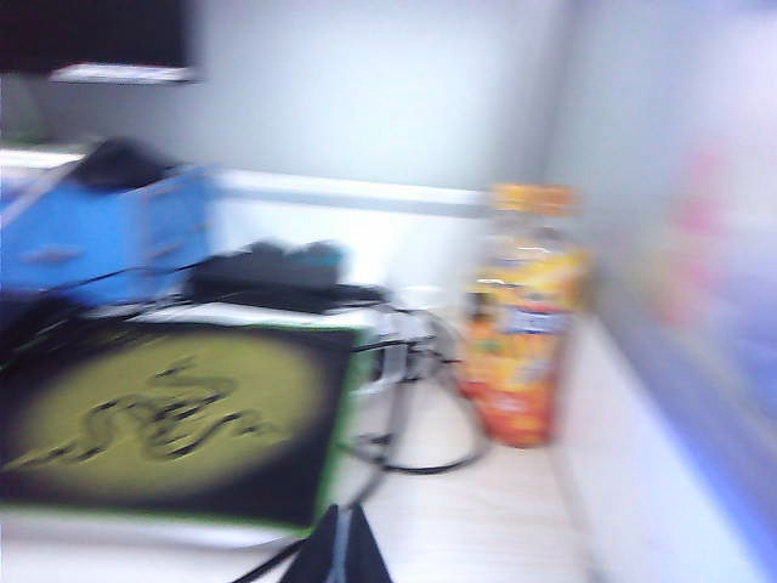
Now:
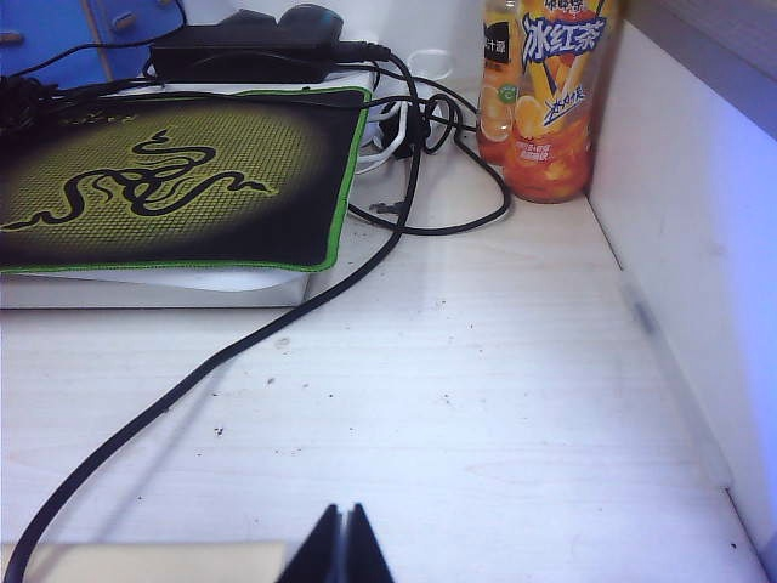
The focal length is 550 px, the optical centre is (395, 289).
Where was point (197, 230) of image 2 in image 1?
[205, 477]
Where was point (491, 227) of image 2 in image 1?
[465, 469]
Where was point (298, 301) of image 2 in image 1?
[283, 544]
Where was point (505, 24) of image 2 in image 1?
[485, 295]
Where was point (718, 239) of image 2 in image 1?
[656, 539]
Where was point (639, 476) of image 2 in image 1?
out of view
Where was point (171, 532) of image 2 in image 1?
out of view
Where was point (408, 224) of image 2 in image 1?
[391, 459]
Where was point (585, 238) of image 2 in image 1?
[551, 491]
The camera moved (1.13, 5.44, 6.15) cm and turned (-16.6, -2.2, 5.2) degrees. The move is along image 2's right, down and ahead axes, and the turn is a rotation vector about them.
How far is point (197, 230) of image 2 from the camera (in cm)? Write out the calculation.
In image 1: (205, 477)
Lens distortion: small
Corrected for the turn = (205, 477) rotated by (16.6, 2.2, -5.2) degrees = (248, 324)
Parallax in y = 324 − 230 = 94 px
Pixels from centre = 324 − 289 = 35 px
Depth = (focal length × move down − pixels from centre × move ahead) / parallax = (550 × 5.44 − 35 × 6.15) / 94 = (2992 − 215.25) / 94 = 2776.75 / 94 = 29.5 cm
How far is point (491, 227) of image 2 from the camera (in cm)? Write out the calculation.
In image 1: (465, 469)
Lens distortion: small
Corrected for the turn = (465, 469) rotated by (16.6, 2.2, -5.2) degrees = (491, 297)
Parallax in y = 297 − 227 = 70 px
Pixels from centre = 297 − 289 = 8 px
Depth = (focal length × move down − pixels from centre × move ahead) / parallax = (550 × 5.44 − 8 × 6.15) / 70 = (2992 − 49.2) / 70 = 2942.8 / 70 = 42.0 cm
